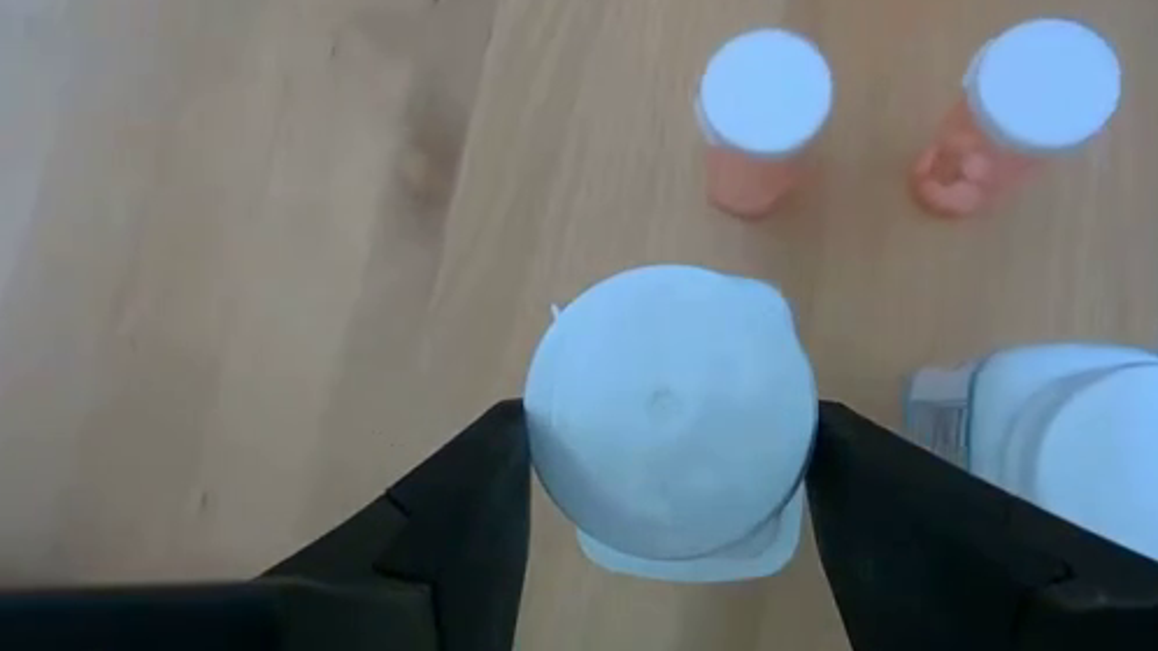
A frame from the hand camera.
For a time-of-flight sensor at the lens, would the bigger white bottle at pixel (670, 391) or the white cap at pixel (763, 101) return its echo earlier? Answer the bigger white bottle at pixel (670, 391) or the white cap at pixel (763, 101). the bigger white bottle
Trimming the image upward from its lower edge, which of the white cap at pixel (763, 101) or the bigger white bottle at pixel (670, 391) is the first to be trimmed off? the bigger white bottle
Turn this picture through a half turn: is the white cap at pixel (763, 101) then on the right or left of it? left
